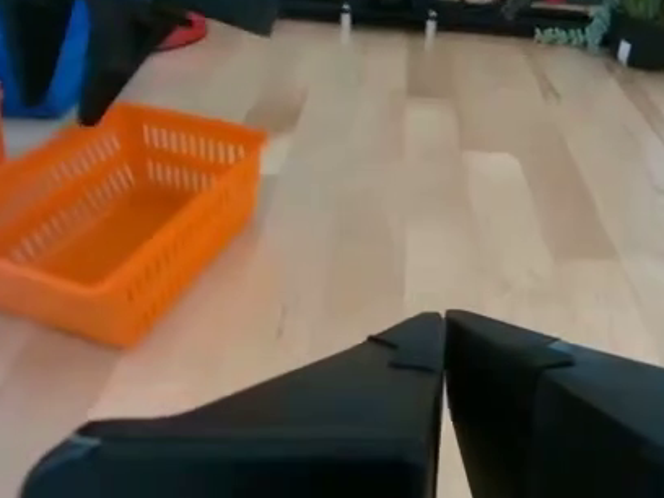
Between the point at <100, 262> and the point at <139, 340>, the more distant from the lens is the point at <100, 262>.
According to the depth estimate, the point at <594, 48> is 602 millimetres from the camera.
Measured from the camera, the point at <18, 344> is 277 millimetres away.
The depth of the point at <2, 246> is 305 millimetres.
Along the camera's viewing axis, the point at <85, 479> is 39 millimetres out.
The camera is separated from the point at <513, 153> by 414 millimetres.
